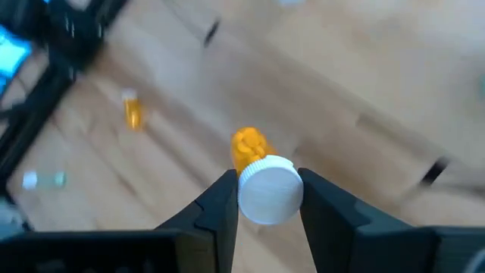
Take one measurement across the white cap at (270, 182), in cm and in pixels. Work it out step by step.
True size ≈ 2.7 cm
Edge pixels: (270, 155), (270, 224)
Size in pixels = 224 - 155 = 69 px
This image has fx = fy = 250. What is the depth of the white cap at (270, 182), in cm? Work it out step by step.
Distance = focal length · true size / size in pixels = 250 · 2.7 / 69 = 9.8 cm
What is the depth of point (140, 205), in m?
0.432
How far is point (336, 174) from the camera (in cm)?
34.3
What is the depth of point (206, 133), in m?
0.414
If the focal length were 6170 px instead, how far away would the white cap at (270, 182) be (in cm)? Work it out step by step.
Distance = focal length · true size / size in pixels = 6170 · 2.7 / 69 = 241.4 cm
